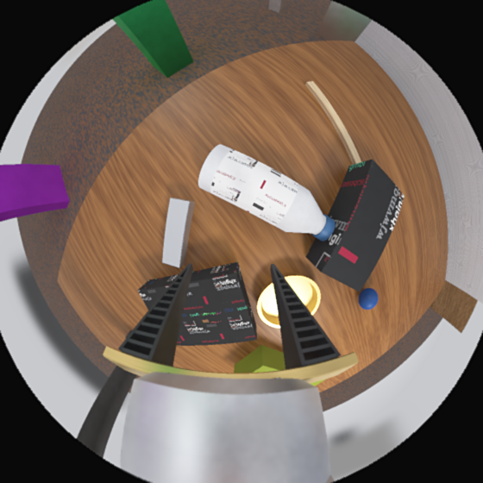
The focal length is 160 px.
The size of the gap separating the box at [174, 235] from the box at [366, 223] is 16.5 cm.
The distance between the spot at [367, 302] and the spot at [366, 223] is 14.8 cm.
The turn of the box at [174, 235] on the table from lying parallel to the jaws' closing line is 77°.
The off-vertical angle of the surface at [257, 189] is 82°.
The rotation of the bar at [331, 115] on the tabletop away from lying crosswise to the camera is 64°.
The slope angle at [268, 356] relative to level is 90°.
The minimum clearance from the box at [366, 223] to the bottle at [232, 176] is 0.5 cm.
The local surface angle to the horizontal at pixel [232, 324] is 0°.
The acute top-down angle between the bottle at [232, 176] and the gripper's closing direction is 27°.
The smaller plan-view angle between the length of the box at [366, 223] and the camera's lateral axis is 64°.
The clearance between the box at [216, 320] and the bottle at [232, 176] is 6.8 cm.
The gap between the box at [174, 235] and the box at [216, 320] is 1.6 cm.
